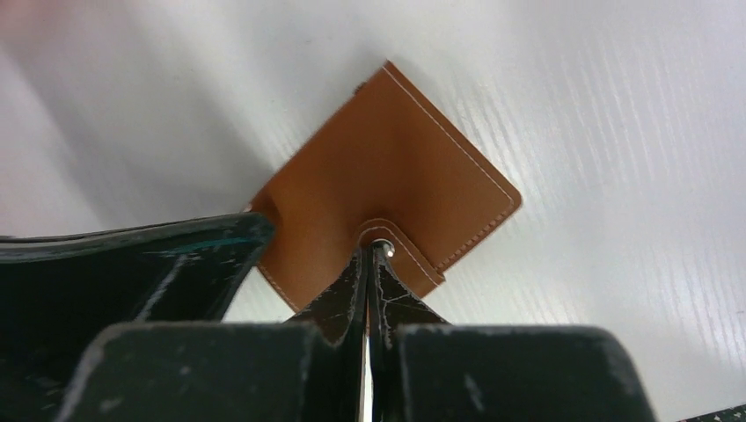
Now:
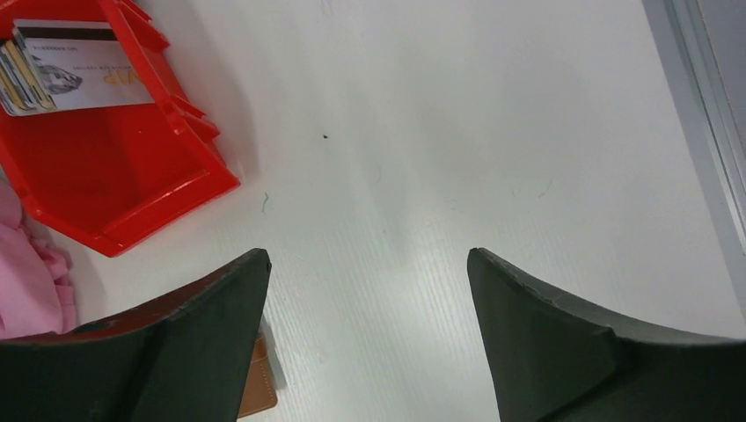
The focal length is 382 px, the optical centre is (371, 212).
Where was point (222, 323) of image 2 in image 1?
on the gripper
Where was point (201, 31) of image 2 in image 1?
out of view
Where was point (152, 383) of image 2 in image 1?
on the gripper
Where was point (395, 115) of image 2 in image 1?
out of view
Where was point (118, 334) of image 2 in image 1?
on the gripper
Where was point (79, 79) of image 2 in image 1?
out of view
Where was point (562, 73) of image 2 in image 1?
out of view
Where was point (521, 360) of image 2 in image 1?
on the gripper
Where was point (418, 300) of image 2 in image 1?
[554, 58]
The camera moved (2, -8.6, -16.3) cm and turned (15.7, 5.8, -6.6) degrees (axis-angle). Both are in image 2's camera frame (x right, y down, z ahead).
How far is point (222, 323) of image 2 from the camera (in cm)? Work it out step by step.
Match in image 1: it moves with the camera, so can't triangulate
Estimated depth ≈ 10.2 cm
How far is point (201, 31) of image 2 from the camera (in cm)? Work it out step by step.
Match in image 1: out of view, so can't triangulate
Estimated depth ≈ 33.0 cm
